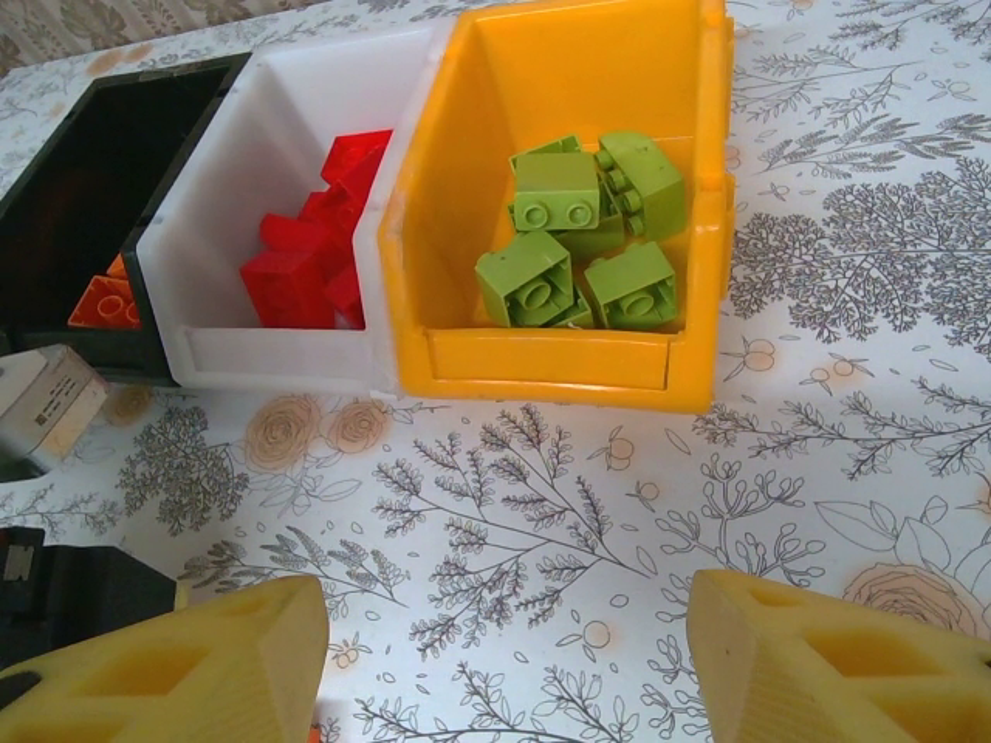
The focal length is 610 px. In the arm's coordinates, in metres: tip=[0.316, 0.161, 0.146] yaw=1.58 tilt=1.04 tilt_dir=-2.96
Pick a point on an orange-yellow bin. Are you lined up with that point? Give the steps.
Orange-yellow bin: at (542, 364)
Going straight down, the gripper lands at: (619, 686)
Gap right in the picture ~ -0.009 m
Gap up in the picture ~ 0.103 m
Picture right, in the arm's axes = (cos(yaw), sin(yaw)) = (cos(1.58), sin(1.58)) = (-0.009, 1.000)
Picture up, in the arm's axes = (-sin(yaw), cos(yaw)) = (-1.000, -0.009)
Move = gap right * picture right + gap up * picture up = -0.009 * (-0.009, 1.000) + 0.103 * (-1.000, -0.009) = (-0.103, -0.010) m
New position = tip + move = (0.316, 0.161) + (-0.103, -0.010) = (0.213, 0.151) m
Distance to move = sqrt((-0.103)**2 + (-0.010)**2) = 0.103 m
Lined up (within 0.02 m)? 0.103 >= 0.02, so no
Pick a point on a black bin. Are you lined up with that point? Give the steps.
Black bin: at (95, 154)
Going straight down, the gripper lands at: (619, 686)
Gap right in the picture ~ -0.262 m
Gap up in the picture ~ 0.285 m
Picture right, in the arm's axes = (cos(yaw), sin(yaw)) = (cos(1.58), sin(1.58)) = (-0.009, 1.000)
Picture up, in the arm's axes = (-sin(yaw), cos(yaw)) = (-1.000, -0.009)
Move = gap right * picture right + gap up * picture up = -0.262 * (-0.009, 1.000) + 0.285 * (-1.000, -0.009) = (-0.283, -0.265) m
New position = tip + move = (0.316, 0.161) + (-0.283, -0.265) = (0.033, -0.104) m
Distance to move = sqrt((-0.283)**2 + (-0.265)**2) = 0.388 m
Lined up (within 0.02 m)? 0.388 >= 0.02, so no
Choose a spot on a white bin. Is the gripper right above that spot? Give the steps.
White bin: at (264, 359)
Going straight down, the gripper lands at: (619, 686)
Gap right in the picture ~ -0.133 m
Gap up in the picture ~ 0.130 m
Picture right, in the arm's axes = (cos(yaw), sin(yaw)) = (cos(1.58), sin(1.58)) = (-0.009, 1.000)
Picture up, in the arm's axes = (-sin(yaw), cos(yaw)) = (-1.000, -0.009)
Move = gap right * picture right + gap up * picture up = -0.133 * (-0.009, 1.000) + 0.130 * (-1.000, -0.009) = (-0.129, -0.134) m
New position = tip + move = (0.316, 0.161) + (-0.129, -0.134) = (0.187, 0.027) m
Distance to move = sqrt((-0.129)**2 + (-0.134)**2) = 0.186 m
Lined up (within 0.02 m)? 0.186 >= 0.02, so no
